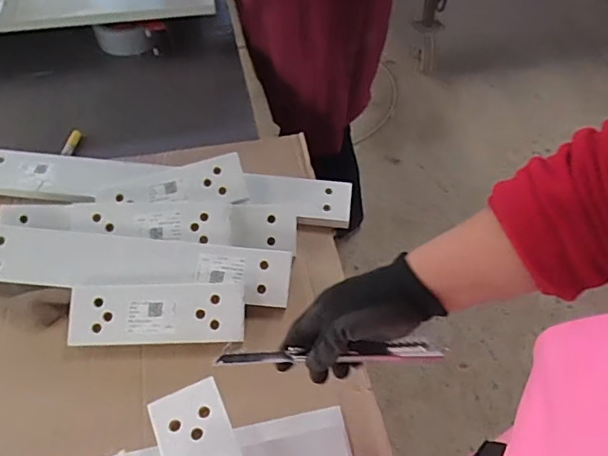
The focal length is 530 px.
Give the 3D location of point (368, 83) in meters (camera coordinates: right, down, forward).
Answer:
(0.133, -0.297, 1.080)

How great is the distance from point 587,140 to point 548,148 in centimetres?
160.9

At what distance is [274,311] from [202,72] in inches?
22.31

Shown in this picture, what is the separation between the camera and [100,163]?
0.777m

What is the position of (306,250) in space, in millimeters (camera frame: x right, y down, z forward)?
(3, 31, 718)

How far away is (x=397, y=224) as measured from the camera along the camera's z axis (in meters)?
1.589

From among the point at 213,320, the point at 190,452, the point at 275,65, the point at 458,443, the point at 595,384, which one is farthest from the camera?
the point at 458,443

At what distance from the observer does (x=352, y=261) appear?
150.8 centimetres

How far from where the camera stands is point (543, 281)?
0.385m

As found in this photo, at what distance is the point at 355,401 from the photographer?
1.942 ft

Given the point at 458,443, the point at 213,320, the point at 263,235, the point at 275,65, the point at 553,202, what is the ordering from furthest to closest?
the point at 458,443 > the point at 275,65 > the point at 263,235 > the point at 213,320 > the point at 553,202

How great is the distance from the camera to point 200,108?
104.7 centimetres

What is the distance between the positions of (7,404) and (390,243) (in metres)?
1.136

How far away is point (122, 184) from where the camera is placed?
747 millimetres

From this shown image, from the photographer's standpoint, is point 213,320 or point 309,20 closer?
point 213,320

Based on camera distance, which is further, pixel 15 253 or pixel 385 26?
pixel 385 26

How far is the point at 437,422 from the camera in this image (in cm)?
125.6

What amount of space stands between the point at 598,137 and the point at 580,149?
1.7cm

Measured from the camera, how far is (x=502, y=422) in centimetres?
126.9

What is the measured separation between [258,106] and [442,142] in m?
0.860

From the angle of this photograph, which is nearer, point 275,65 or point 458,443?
point 275,65

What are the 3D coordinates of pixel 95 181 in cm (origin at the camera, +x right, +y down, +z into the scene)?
(-29.3, -6.5, 75.6)

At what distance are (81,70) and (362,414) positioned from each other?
80.6 cm
